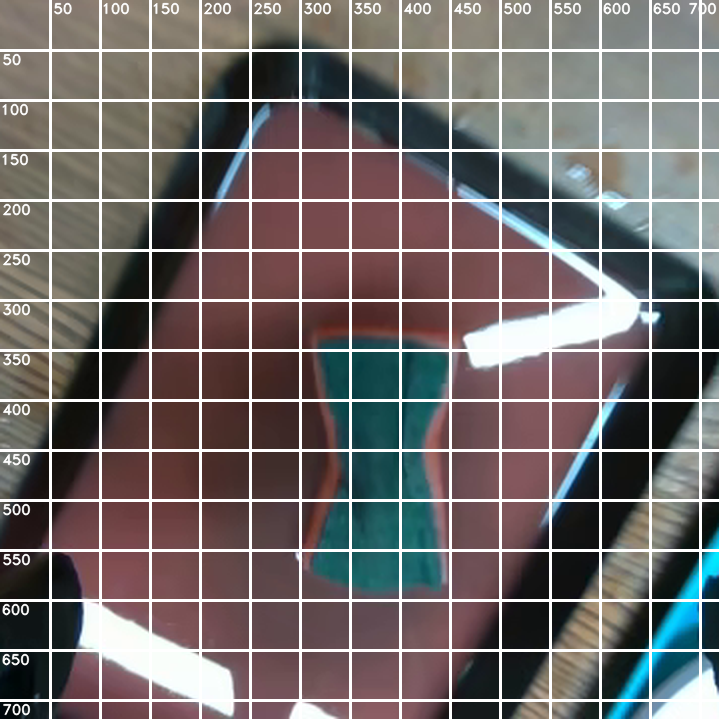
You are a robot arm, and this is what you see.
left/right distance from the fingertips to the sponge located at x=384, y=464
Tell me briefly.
0.3 centimeters to the left, approximately.
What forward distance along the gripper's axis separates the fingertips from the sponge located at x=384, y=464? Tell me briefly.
Estimated 11.5 centimeters.
